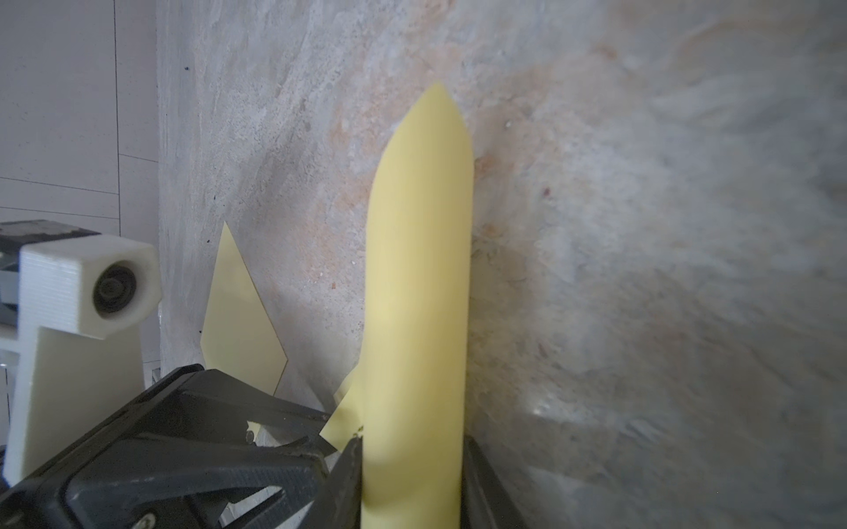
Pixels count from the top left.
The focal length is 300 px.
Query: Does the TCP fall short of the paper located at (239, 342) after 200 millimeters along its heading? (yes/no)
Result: No.
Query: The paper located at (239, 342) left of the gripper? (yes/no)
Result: Yes.
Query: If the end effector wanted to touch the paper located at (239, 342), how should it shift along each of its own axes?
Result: Left by 139 millimeters, down by 61 millimeters, forward by 130 millimeters.
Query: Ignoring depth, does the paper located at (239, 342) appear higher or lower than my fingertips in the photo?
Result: Higher.
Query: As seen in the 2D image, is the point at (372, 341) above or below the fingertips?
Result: Above.
